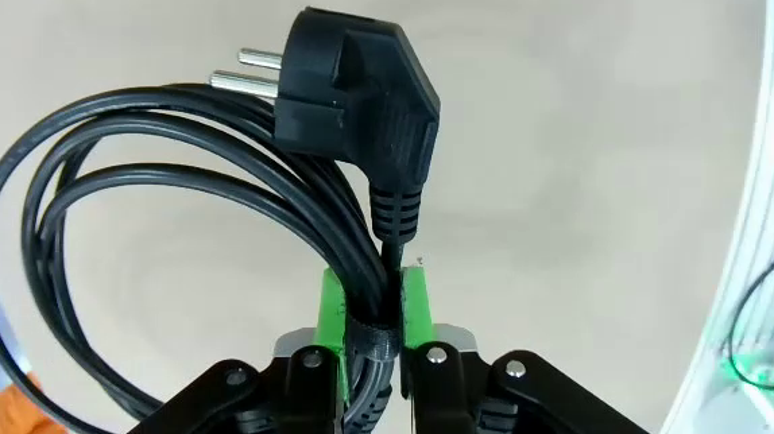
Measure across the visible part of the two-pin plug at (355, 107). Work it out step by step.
Real size ~ 3.4 cm
Endpoints: (313, 154), (412, 47)
Size in pixels = sqrt((412 - 313)**2 + (154 - 47)**2) = 146 px
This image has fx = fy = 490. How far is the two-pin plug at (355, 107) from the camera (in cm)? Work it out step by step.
Distance = focal length * real size / size in pixels = 490 * 3.4 / 146 = 11.4 cm
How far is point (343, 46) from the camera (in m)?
0.103
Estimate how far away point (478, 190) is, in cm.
26.9
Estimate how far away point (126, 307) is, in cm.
32.5
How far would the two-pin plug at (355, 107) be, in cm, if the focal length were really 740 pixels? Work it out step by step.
Distance = focal length * real size / size in pixels = 740 * 3.4 / 146 = 17.2 cm
